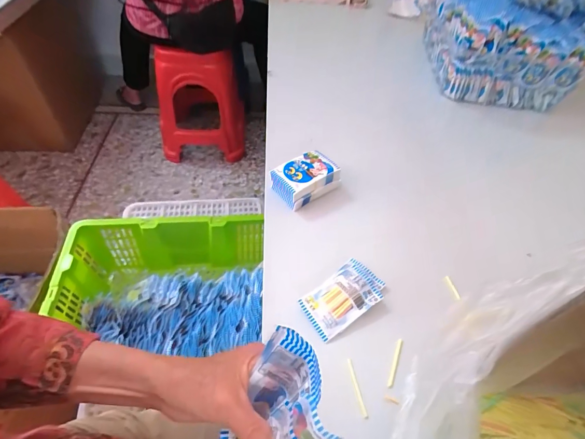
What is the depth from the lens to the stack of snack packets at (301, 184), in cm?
59.7
